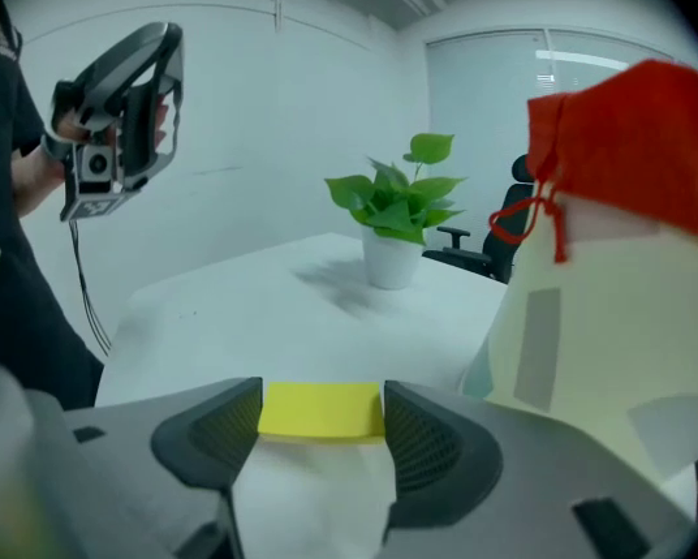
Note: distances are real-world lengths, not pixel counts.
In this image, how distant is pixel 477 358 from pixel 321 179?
4.672ft

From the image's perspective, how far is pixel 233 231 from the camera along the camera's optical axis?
1012 mm

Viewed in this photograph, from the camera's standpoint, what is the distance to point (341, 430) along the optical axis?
0.265 feet

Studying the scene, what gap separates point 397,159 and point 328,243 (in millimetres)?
1698

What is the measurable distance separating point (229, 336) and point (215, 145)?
113.6 centimetres

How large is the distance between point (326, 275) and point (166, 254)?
1.014 meters

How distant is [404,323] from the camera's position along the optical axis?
24.3 cm

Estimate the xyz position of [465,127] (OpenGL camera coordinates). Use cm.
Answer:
(104.9, 132.4, -136.8)

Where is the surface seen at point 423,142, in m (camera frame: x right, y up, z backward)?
(0.112, 0.196, -0.247)

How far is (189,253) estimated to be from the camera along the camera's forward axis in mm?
867

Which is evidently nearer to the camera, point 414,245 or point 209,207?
point 414,245

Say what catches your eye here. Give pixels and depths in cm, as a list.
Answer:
- flat yellow toy block (321, 412): 8.8 cm

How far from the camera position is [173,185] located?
2.342 feet

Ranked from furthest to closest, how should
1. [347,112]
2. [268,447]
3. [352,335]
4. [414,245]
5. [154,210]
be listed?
[347,112] → [154,210] → [414,245] → [352,335] → [268,447]

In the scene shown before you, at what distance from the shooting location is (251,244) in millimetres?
1113

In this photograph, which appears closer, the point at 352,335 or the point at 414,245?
the point at 352,335

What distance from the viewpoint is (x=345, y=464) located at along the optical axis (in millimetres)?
105

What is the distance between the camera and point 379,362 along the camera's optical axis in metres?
0.187
